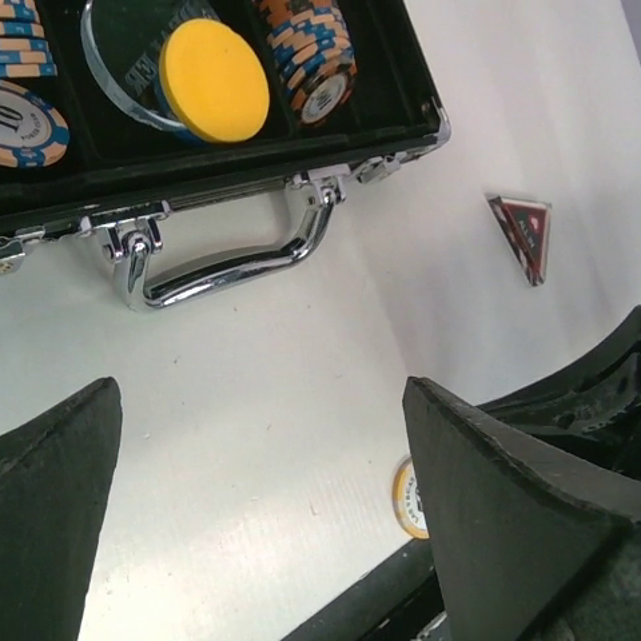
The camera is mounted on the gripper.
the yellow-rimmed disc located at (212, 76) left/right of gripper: Left
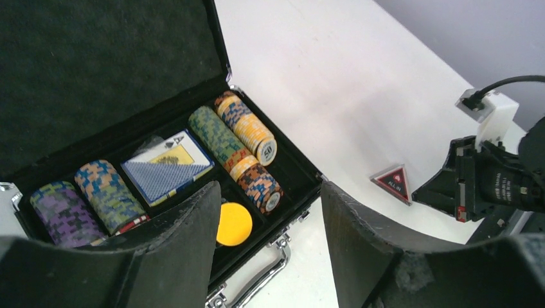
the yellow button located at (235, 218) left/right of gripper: Left
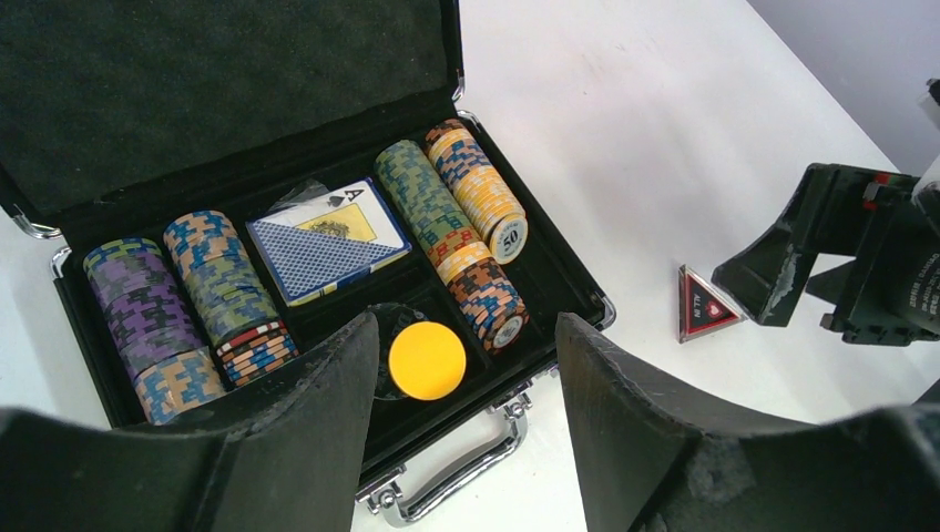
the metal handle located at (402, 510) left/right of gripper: Left
